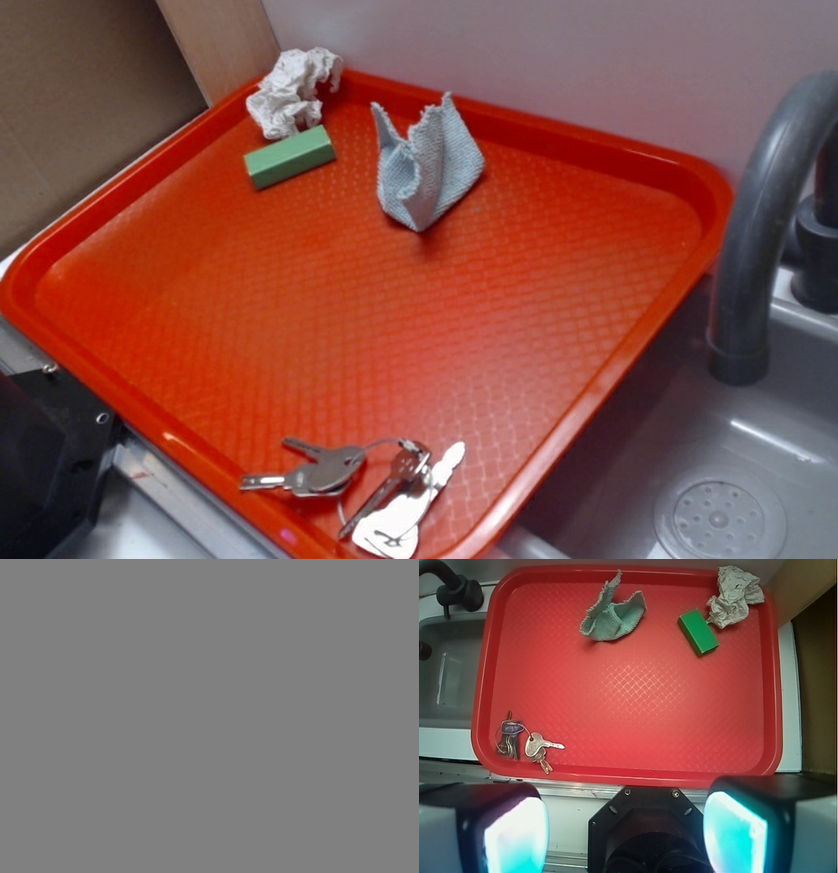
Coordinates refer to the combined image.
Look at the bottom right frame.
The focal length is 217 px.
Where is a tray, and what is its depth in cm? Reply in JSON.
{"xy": [628, 778], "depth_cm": 27.9}
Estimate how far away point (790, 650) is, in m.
0.315
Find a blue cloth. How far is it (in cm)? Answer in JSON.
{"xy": [610, 616], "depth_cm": 29.1}
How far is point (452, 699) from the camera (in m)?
0.330
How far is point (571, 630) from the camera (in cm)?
31.8
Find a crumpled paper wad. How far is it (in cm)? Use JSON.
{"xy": [734, 595], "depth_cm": 28.4}
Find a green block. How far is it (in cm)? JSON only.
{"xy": [697, 632], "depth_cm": 30.0}
